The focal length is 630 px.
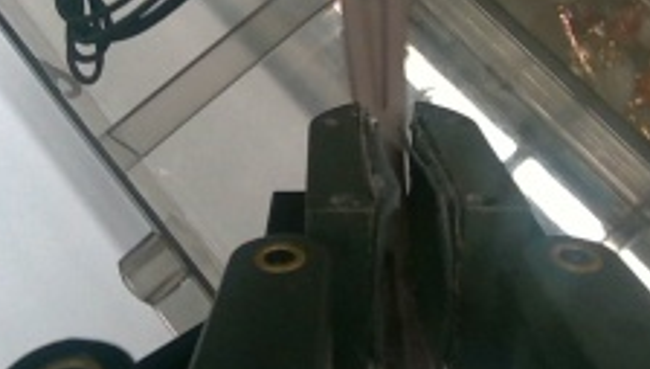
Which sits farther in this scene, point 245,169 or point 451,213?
point 245,169

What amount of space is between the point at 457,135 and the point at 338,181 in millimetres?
22

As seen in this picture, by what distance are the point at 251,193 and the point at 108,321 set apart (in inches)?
2.18

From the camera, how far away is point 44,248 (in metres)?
0.196

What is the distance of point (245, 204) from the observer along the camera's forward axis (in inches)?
7.68

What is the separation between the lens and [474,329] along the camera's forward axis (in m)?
0.080

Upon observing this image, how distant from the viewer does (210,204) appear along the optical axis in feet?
0.642

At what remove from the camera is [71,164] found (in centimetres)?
20.1

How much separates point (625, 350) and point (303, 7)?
0.562ft

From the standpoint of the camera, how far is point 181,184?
19.8cm

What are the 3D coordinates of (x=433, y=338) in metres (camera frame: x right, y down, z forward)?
(0.014, 0.020, 0.085)

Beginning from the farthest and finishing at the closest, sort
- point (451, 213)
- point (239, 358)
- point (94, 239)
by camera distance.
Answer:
1. point (94, 239)
2. point (451, 213)
3. point (239, 358)

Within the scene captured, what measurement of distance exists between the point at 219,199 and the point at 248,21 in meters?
0.060

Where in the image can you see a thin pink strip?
(372, 42)

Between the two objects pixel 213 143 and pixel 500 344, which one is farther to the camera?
pixel 213 143

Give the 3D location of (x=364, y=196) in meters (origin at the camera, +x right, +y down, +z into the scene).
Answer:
(0.005, 0.001, 0.079)

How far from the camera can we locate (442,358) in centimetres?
8.2

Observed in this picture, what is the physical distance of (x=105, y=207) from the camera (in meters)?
0.197
